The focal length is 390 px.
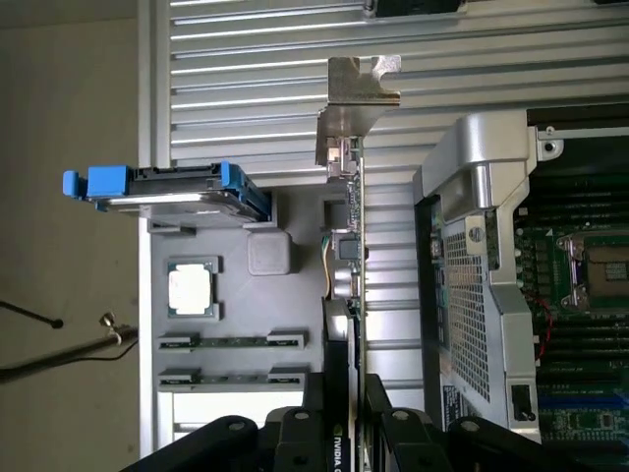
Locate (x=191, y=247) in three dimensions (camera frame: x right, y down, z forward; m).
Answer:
(-0.128, 0.007, 0.403)

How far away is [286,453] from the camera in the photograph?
85 millimetres

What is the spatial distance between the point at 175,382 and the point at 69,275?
46.74 inches

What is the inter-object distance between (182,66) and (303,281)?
27.5 cm

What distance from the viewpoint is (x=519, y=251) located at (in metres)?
0.355

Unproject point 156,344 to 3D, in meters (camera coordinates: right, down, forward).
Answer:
(-0.153, 0.101, 0.375)

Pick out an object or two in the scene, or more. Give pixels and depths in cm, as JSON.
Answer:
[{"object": "gpu", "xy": [357, 245], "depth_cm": 13.9}, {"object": "grey tray", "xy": [295, 211], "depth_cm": 39.7}, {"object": "processor", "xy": [191, 288], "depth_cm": 38.5}, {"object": "blue-railed drive", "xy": [172, 187], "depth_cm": 25.4}]

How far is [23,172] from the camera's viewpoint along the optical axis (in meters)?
1.368

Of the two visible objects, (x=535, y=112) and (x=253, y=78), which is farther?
(x=253, y=78)

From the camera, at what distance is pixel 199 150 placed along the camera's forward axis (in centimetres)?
41.9

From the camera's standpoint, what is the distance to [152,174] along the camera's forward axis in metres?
0.256

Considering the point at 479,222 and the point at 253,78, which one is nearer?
the point at 479,222

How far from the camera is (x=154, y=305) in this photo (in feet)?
1.324

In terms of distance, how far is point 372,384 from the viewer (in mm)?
132

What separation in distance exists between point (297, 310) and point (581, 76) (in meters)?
0.377

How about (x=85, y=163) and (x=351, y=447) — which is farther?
(x=85, y=163)

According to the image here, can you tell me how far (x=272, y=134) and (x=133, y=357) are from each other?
1.146 meters

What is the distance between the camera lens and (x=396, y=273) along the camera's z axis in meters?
0.391
